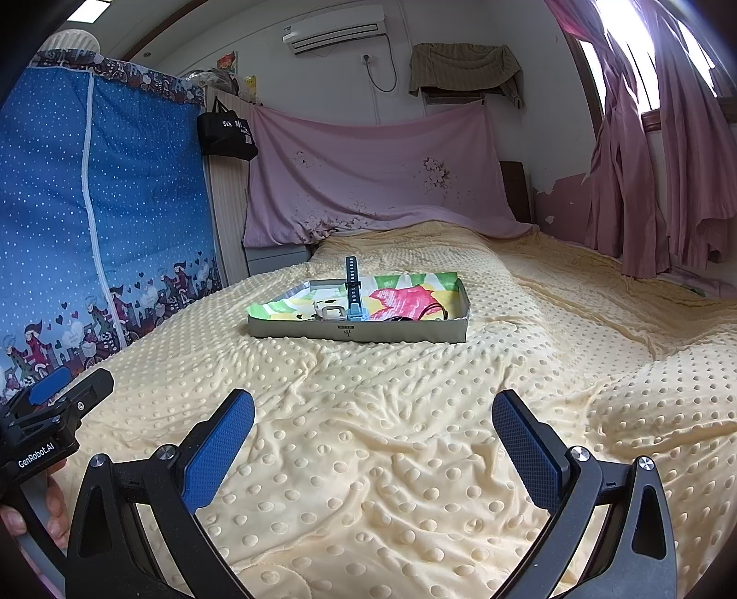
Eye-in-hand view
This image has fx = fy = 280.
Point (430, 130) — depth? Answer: 63 in
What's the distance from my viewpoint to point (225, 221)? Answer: 57 in
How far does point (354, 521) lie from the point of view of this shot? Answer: 6 in
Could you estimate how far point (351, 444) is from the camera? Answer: 8 in
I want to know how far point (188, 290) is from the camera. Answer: 42 in
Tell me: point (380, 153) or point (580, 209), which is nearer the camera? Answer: point (580, 209)
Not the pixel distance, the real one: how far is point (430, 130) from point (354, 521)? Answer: 80 in
